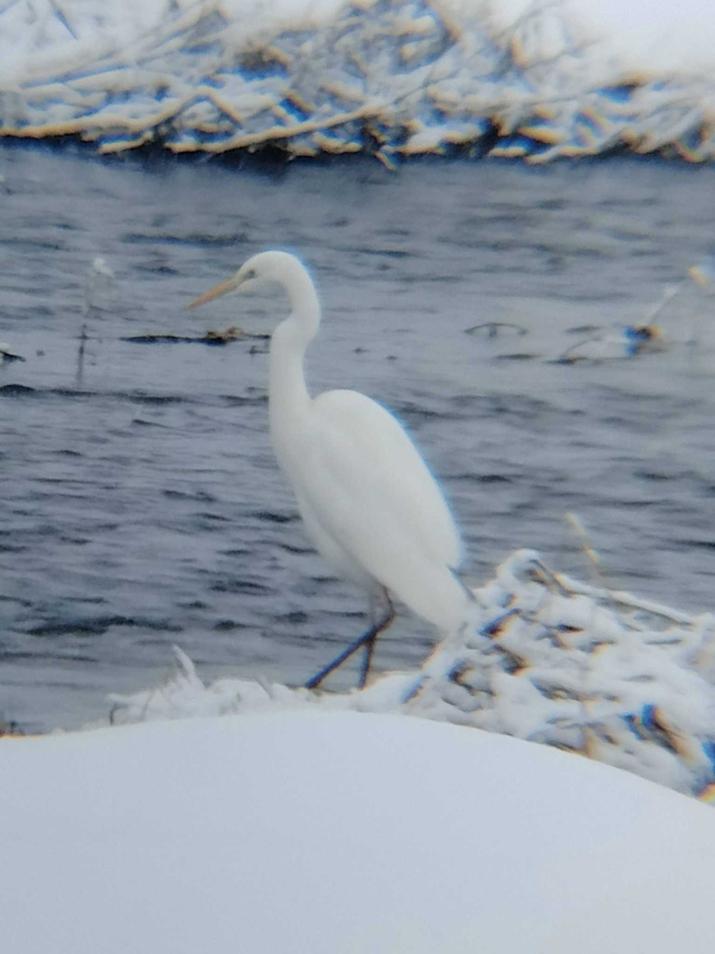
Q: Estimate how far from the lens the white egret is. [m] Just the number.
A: 3.21
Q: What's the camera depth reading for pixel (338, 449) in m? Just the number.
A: 3.21
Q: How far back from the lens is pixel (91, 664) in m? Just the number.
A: 3.29
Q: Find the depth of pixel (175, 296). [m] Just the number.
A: 3.26
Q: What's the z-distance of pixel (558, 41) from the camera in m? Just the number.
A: 3.13
